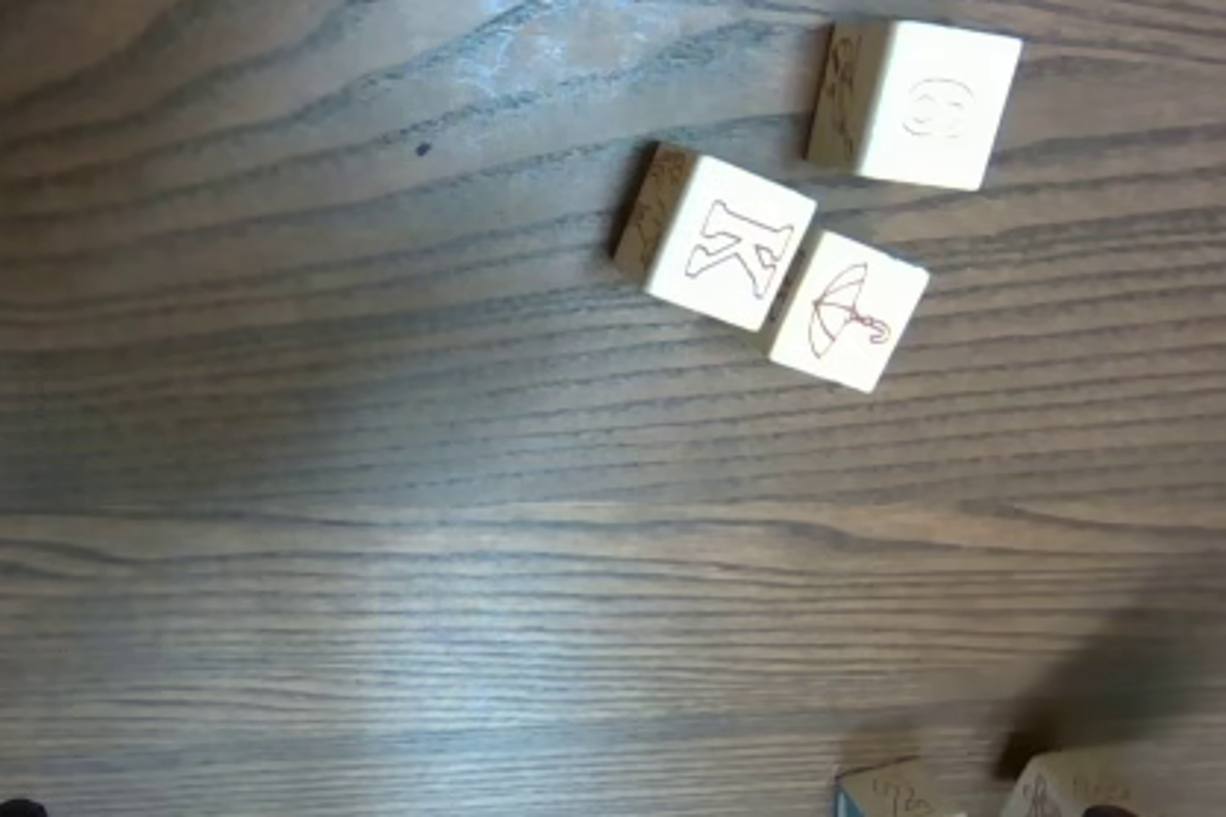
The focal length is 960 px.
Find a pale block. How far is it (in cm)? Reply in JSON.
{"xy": [918, 77], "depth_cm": 19.4}
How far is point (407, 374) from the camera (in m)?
0.231
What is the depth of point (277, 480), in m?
0.236
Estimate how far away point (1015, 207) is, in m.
0.242
